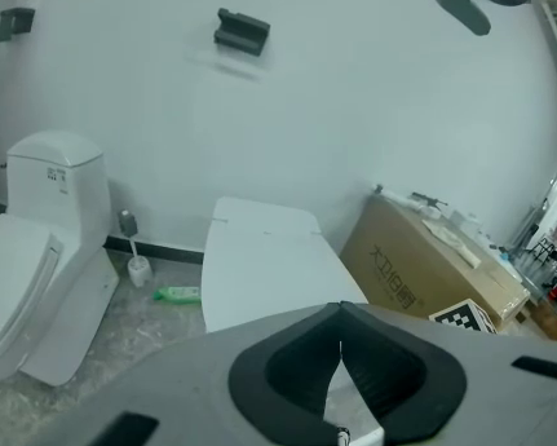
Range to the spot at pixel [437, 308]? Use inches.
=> about 19.7 inches
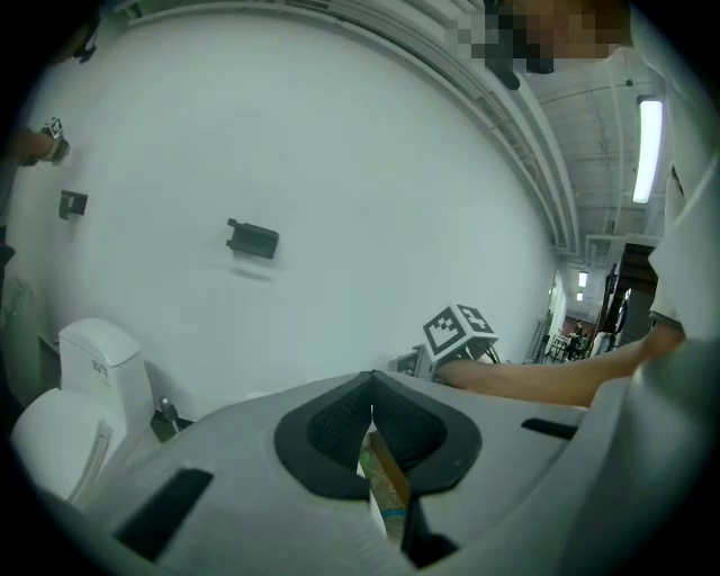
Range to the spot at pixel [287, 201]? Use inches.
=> about 22.5 inches
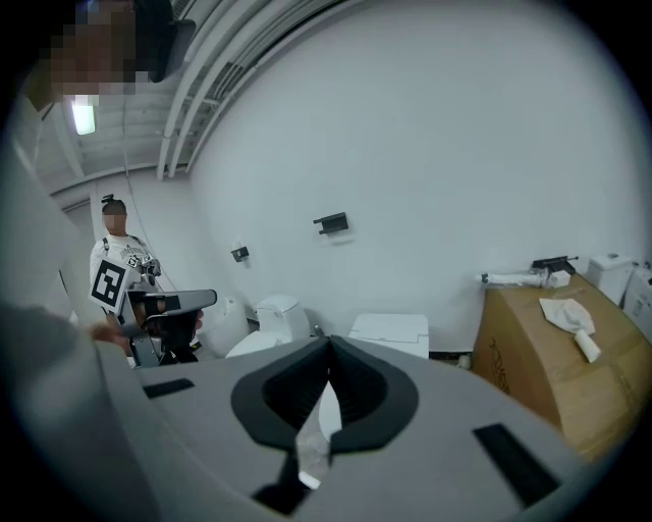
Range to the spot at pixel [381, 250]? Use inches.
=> about 32.5 inches
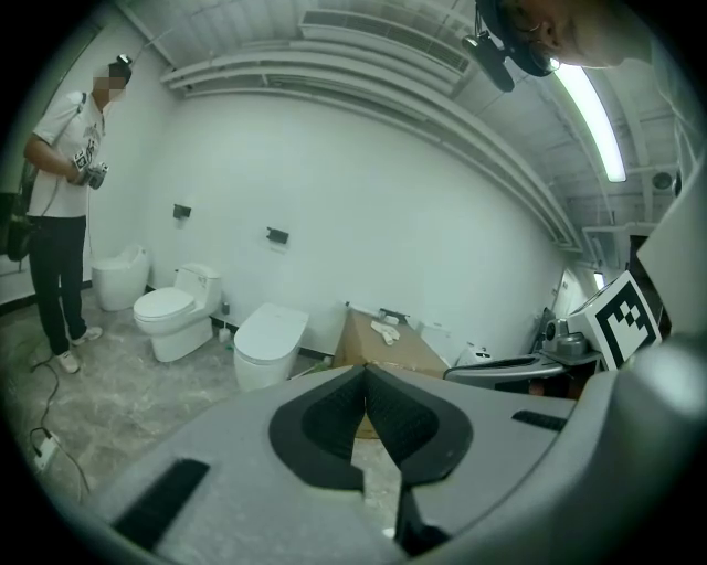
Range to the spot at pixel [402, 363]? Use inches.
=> about 32.5 inches
